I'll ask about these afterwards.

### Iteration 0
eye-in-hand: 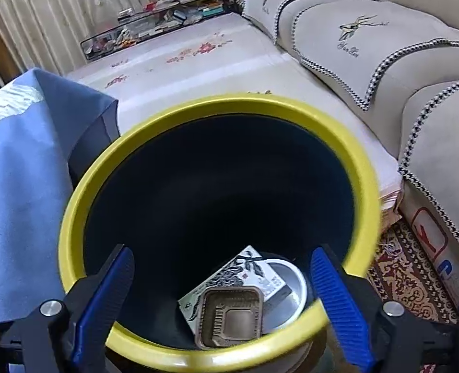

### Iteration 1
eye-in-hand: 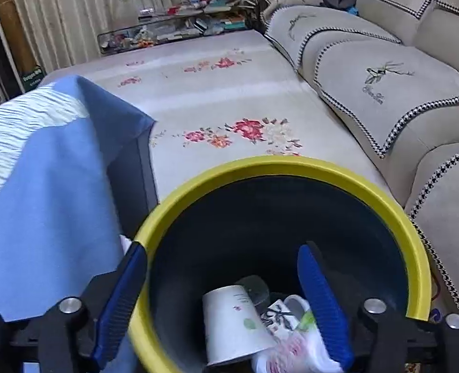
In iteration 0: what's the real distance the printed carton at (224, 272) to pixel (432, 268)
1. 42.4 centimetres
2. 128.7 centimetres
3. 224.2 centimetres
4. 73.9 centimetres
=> 4
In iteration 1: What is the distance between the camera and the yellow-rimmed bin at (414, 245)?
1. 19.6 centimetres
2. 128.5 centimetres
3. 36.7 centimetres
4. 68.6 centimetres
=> 1
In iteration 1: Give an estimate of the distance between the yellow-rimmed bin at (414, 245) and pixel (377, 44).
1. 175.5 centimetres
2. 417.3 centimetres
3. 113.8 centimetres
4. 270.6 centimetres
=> 3
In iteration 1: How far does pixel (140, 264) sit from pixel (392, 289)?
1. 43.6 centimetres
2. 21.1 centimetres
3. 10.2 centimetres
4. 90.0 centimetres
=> 2
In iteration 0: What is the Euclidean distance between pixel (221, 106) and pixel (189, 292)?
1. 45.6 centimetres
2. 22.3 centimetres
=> 2
